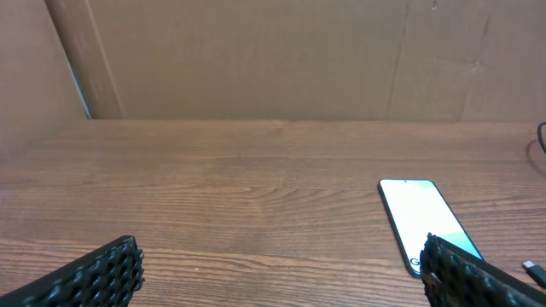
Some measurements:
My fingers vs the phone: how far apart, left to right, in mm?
177 mm right

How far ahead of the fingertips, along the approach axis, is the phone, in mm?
about 197 mm

